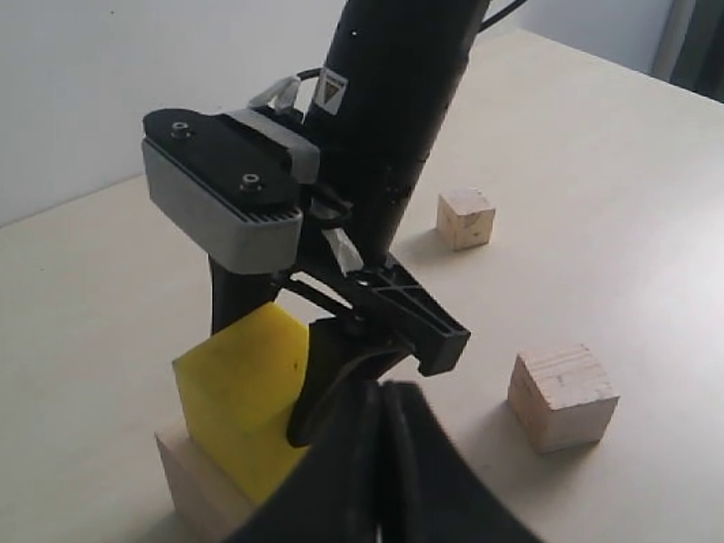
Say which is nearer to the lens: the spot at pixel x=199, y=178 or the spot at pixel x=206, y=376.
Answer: The spot at pixel x=199, y=178
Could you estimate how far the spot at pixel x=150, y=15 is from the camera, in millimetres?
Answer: 623 millimetres
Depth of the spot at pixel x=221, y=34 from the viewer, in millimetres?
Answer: 682 millimetres
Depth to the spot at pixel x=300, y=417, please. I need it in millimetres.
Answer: 302 millimetres
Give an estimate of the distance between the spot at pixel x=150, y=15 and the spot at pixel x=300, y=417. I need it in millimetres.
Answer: 471 millimetres
